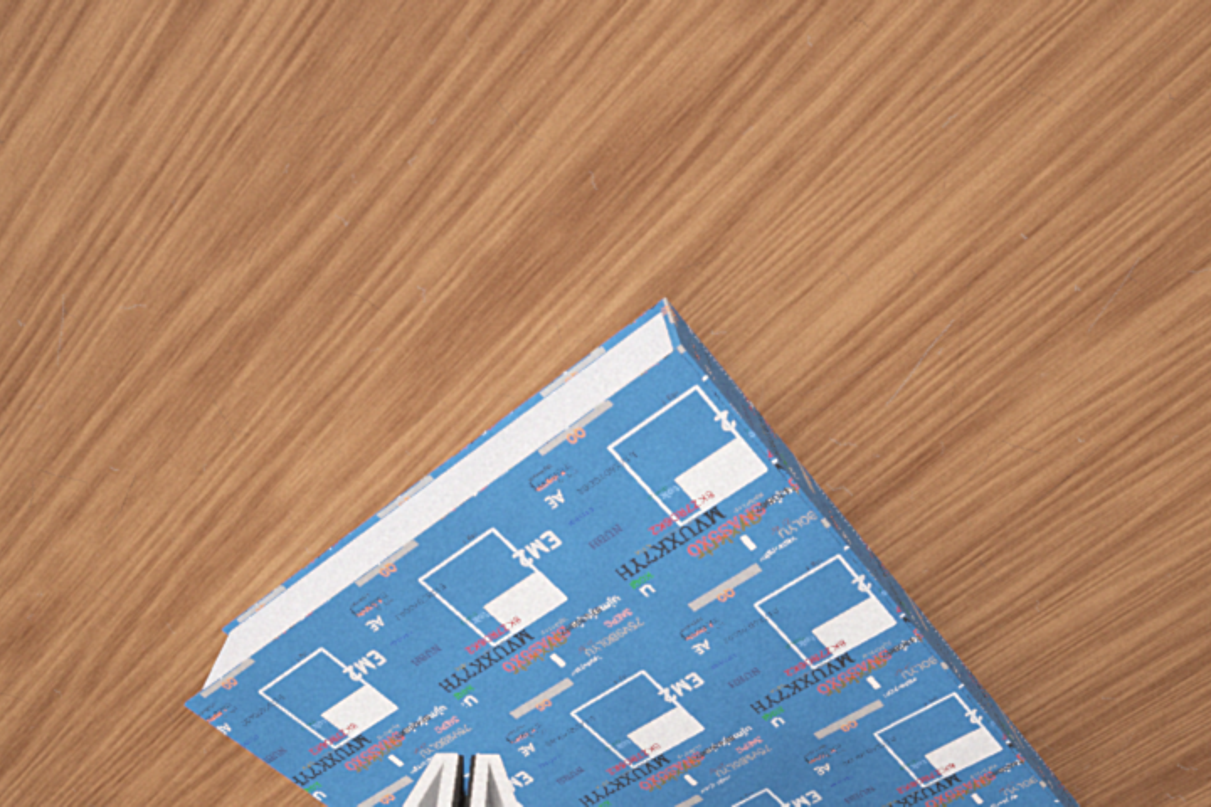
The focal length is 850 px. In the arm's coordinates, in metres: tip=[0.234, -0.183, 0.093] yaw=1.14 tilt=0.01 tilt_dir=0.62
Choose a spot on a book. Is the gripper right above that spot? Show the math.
Book: pixel (618, 622)
Spot straight below the gripper: (510, 407)
Gap right in the image ≈ 0.027 m
Gap up in the image ≈ -0.043 m
Image right, in the arm's axes = (cos(yaw), sin(yaw)) = (cos(1.14), sin(1.14)) = (0.418, 0.909)
Image up, in the arm's axes = (-sin(yaw), cos(yaw)) = (-0.909, 0.418)
Move = gap right · image right + gap up · image up = 0.027 · (0.418, 0.909) + (-0.043) · (-0.909, 0.418) = (0.050, 0.007) m
Goal = tip + move = (0.234, -0.183) + (0.050, 0.007) = (0.284, -0.176) m
Distance to move = √(0.050² + 0.007²) = 0.050 m
Lined up (within 0.02 m)? 0.050 ≥ 0.02, so no
